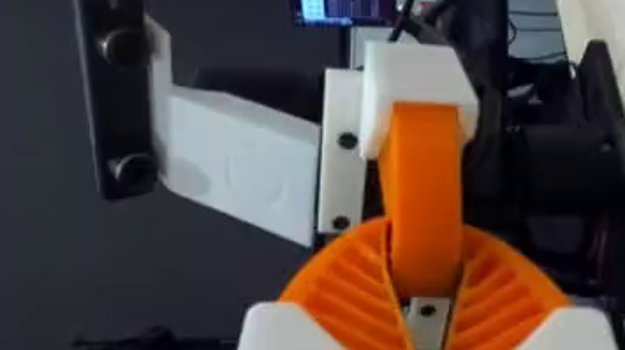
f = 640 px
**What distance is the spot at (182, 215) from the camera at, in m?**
Close to 2.768 meters.

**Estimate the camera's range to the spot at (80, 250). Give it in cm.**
It's about 268.4 centimeters away.

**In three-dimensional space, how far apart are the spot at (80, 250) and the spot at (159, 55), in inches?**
~99.6 inches

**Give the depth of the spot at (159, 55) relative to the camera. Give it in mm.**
I'd say 320 millimeters.

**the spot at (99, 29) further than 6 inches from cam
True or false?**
true

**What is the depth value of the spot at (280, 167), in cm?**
About 30.4 centimeters from the camera.

